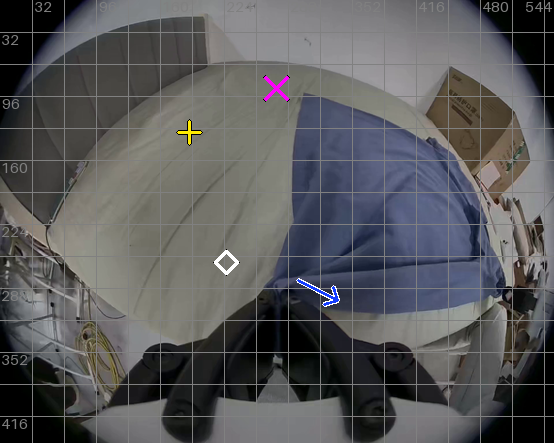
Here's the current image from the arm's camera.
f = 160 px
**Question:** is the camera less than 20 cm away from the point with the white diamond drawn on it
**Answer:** yes

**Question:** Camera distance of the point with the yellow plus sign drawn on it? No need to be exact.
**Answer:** 23 cm

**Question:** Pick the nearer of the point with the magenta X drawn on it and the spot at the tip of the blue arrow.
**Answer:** the spot at the tip of the blue arrow

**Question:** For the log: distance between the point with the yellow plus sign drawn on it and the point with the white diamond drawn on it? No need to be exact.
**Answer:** 23 cm

